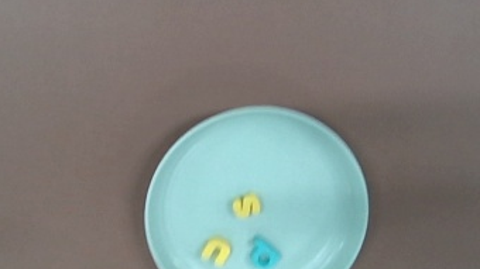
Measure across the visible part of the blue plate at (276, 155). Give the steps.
True size ~ 19.7 cm
Edges: (146, 213), (367, 213)
Size in the image = 367 - 146 = 221 px
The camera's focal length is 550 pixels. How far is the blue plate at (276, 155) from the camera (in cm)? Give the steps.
Distance from the camera = focal length * true size / size in the image = 550 * 19.7 / 221 = 49.0 cm
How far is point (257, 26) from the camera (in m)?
0.47
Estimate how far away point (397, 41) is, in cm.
47.4
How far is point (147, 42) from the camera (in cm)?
46.7
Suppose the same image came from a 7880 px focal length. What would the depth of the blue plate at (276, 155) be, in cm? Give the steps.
Distance from the camera = focal length * true size / size in the image = 7880 * 19.7 / 221 = 702.4 cm
